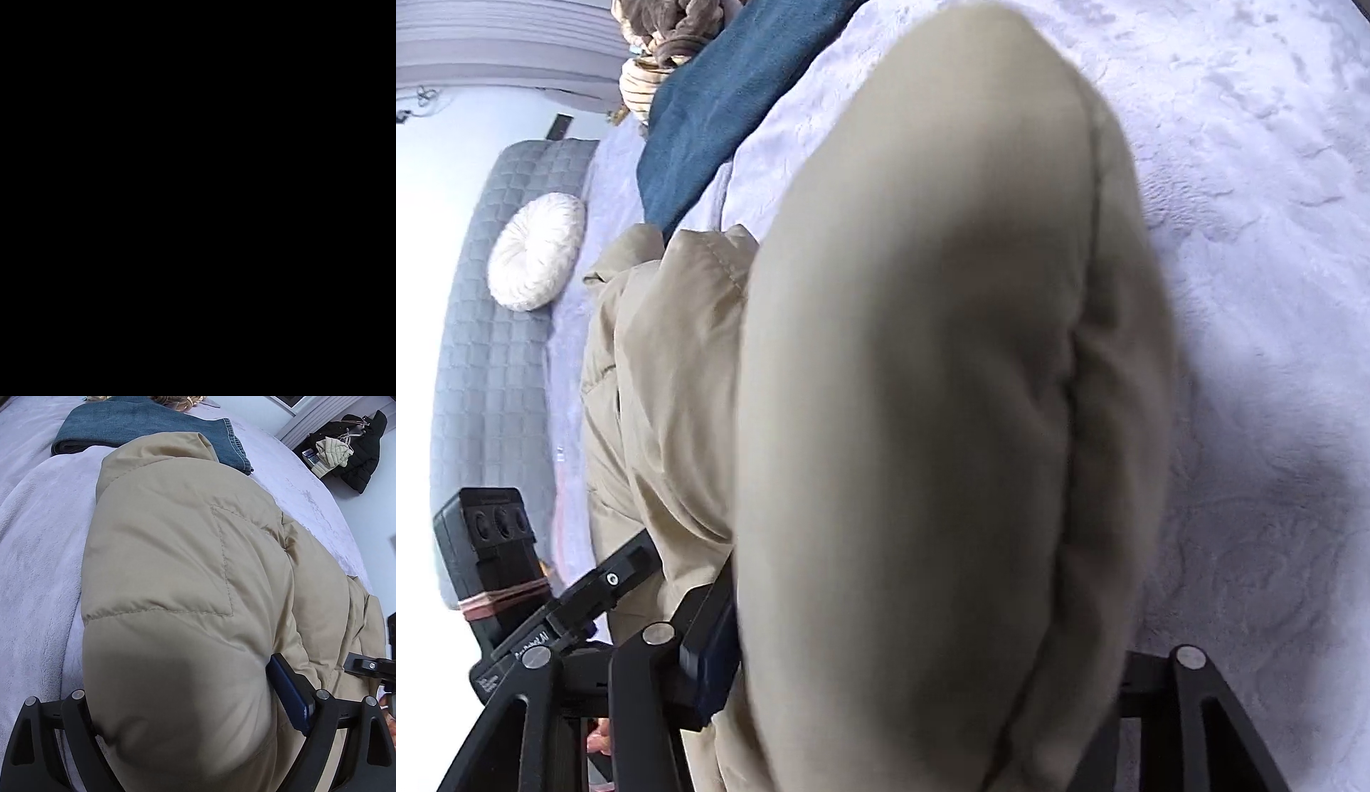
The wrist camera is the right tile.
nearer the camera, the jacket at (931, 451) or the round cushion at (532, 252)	The jacket.
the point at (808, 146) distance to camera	29.1 cm.
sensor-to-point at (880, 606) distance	5.0 cm.
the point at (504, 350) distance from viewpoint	95.3 cm.
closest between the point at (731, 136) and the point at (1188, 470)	The point at (1188, 470).
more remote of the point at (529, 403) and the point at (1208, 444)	The point at (529, 403).
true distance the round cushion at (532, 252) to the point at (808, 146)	113.4 cm.
